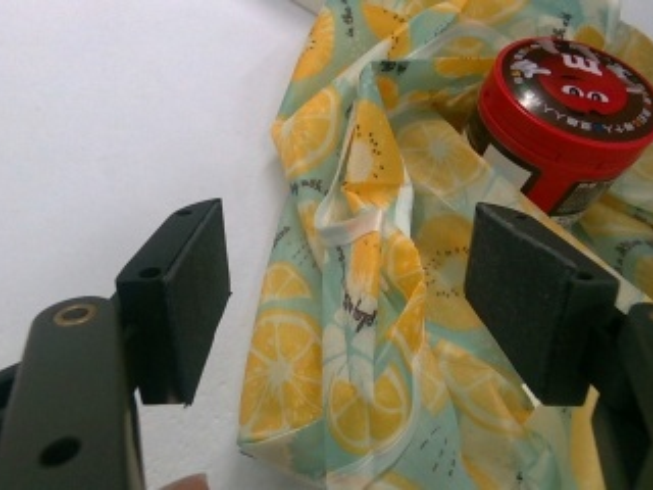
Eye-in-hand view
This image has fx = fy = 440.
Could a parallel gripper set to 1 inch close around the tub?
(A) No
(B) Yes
(A) No
